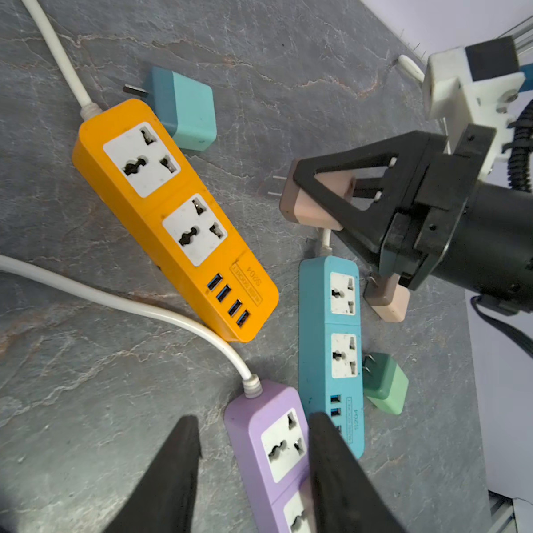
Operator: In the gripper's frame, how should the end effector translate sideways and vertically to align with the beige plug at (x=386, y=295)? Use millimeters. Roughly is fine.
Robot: 149mm right, 83mm down
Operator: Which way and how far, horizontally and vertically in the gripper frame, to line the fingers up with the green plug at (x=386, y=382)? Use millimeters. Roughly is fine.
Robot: 139mm right, 143mm down
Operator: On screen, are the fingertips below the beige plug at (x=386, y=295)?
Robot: yes
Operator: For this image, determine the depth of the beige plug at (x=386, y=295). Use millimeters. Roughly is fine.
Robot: approx. 316mm
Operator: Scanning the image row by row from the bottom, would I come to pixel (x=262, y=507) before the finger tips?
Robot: yes
